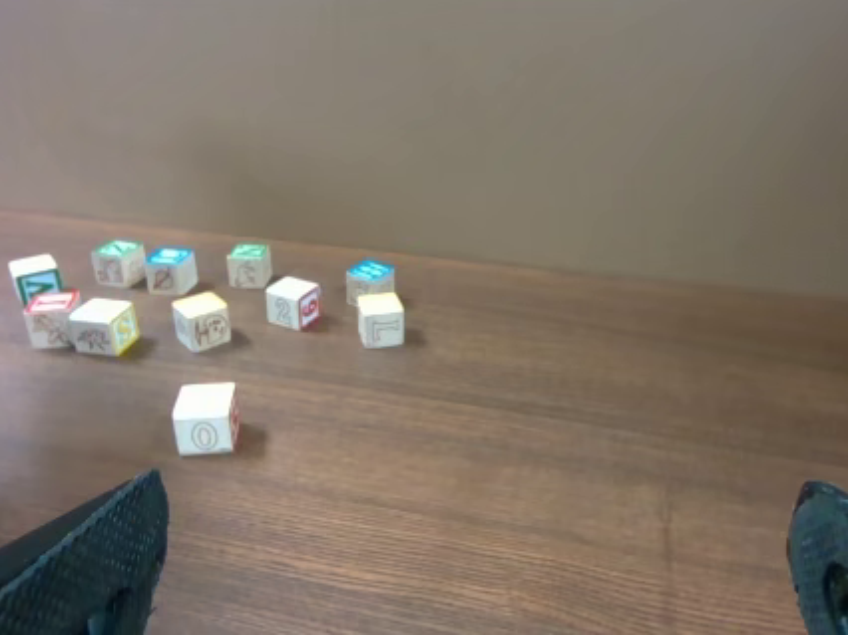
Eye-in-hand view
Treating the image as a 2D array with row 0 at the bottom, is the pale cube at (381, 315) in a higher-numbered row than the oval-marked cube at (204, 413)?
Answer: yes
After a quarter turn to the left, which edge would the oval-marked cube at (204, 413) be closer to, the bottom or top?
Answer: bottom
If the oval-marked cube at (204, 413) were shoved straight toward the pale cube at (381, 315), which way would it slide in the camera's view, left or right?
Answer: right
